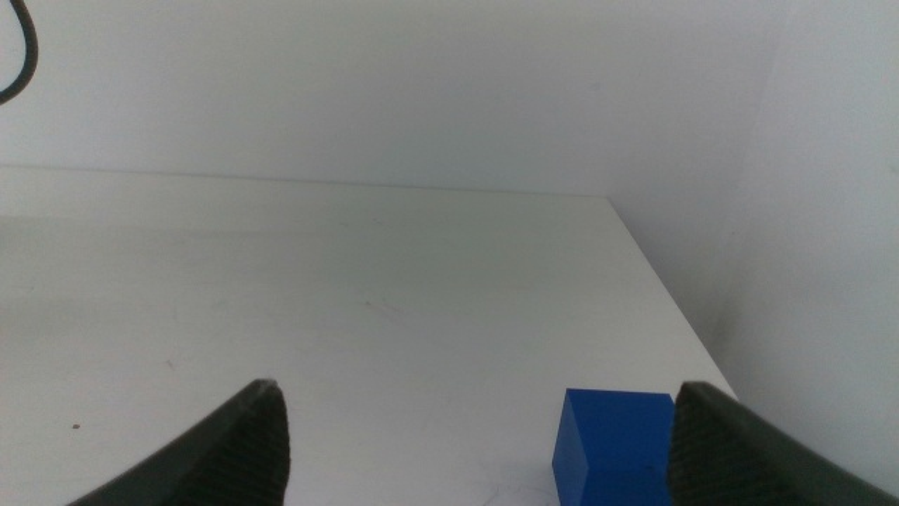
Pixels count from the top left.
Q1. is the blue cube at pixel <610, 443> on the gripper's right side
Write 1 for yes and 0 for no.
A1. 1

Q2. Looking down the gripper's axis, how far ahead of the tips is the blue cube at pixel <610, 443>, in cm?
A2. 12.4

